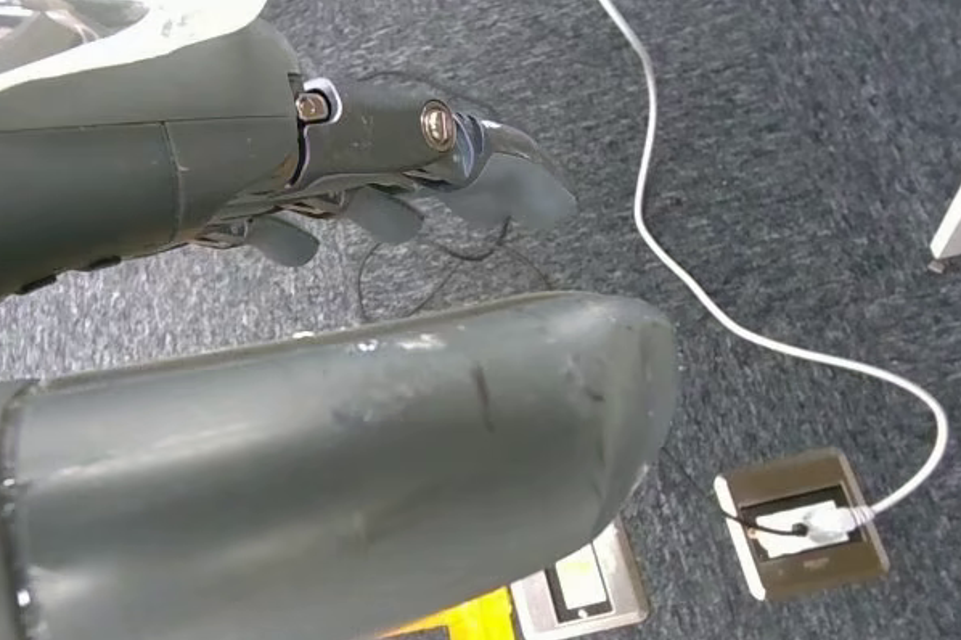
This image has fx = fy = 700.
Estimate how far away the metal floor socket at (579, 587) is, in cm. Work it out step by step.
Actual size: about 12.0 cm
Opposite edges: (516, 609), (636, 569)
Apparent size = sqrt((636 - 516)^2 + (609 - 569)^2) = 126 px
Depth = focal length * actual size / apparent size = 700 * 12.0 / 126 = 66.7 cm
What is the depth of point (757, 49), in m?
0.766
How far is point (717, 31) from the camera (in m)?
0.782
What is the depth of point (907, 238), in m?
0.681
